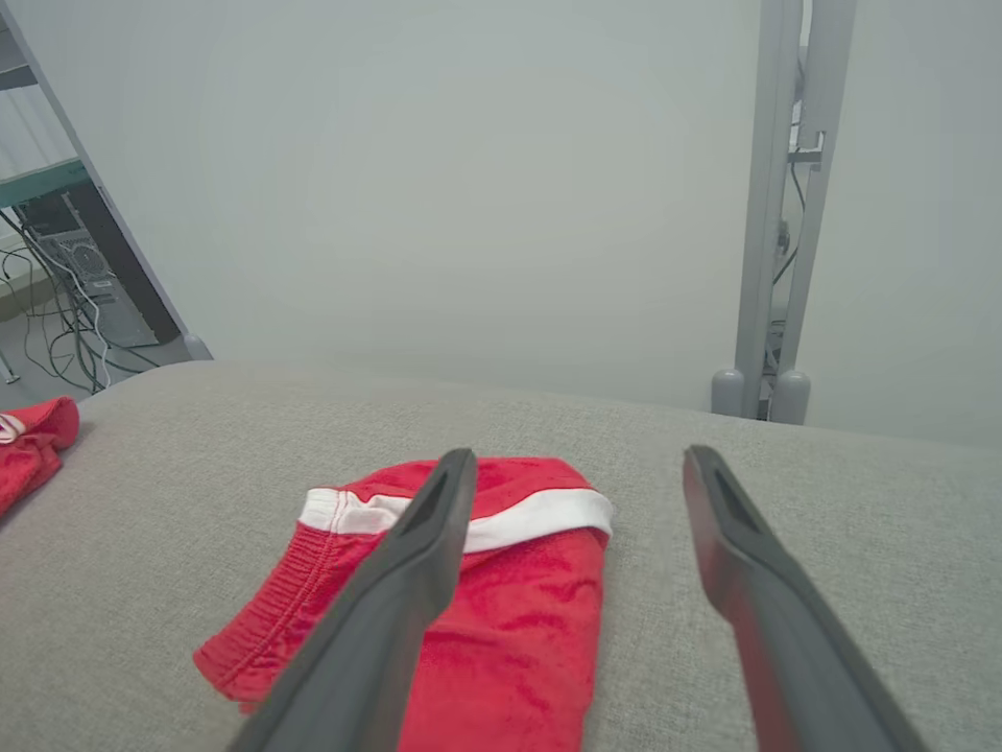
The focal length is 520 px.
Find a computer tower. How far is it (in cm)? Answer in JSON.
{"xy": [68, 220], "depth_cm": 111.0}
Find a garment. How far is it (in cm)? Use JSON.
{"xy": [504, 675], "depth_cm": 18.5}
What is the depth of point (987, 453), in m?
0.314
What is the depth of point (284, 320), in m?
0.817
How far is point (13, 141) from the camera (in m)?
1.568
